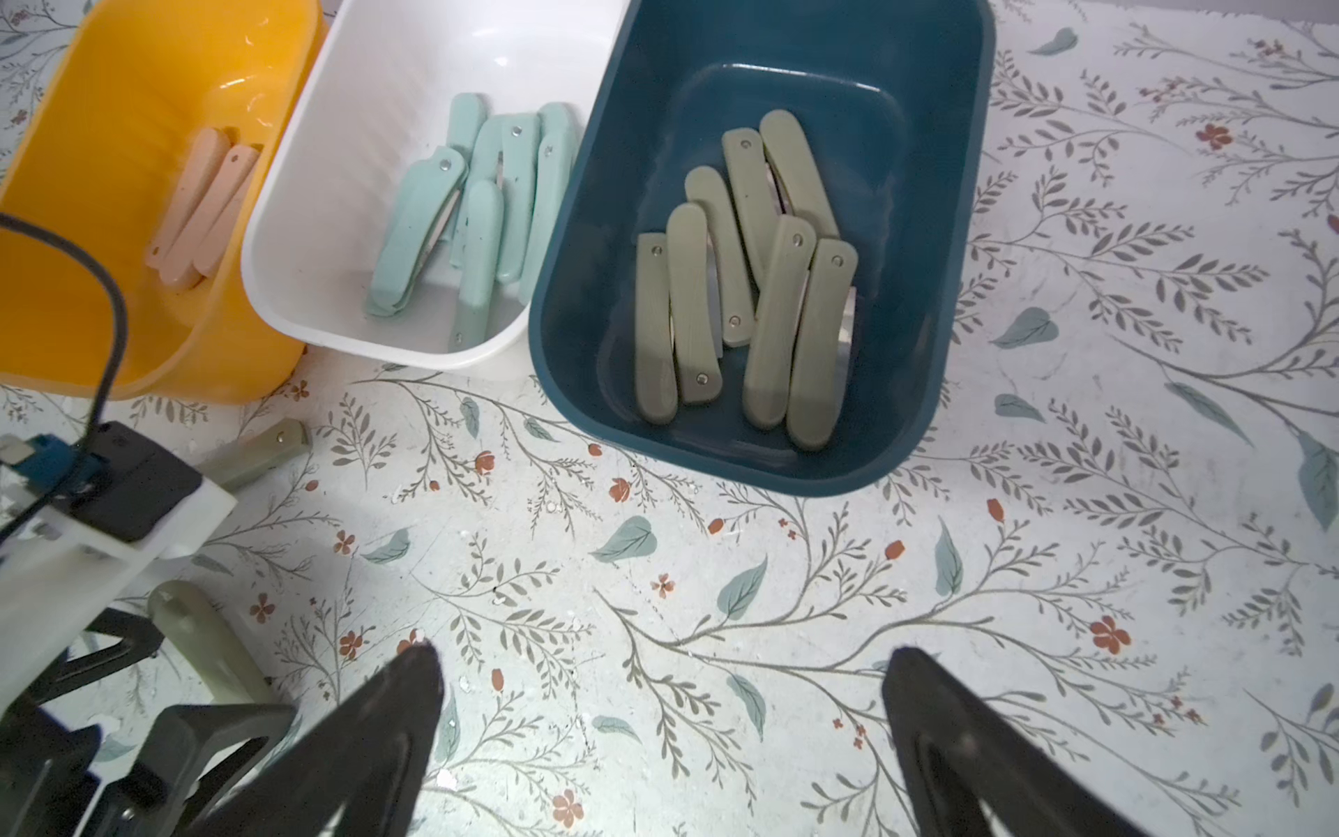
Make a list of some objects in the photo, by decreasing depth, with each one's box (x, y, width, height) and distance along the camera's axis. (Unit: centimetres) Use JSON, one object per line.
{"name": "white plastic bin", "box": [242, 0, 384, 379], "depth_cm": 27.6}
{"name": "dark blue plastic bin", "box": [529, 0, 465, 496], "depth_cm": 26.8}

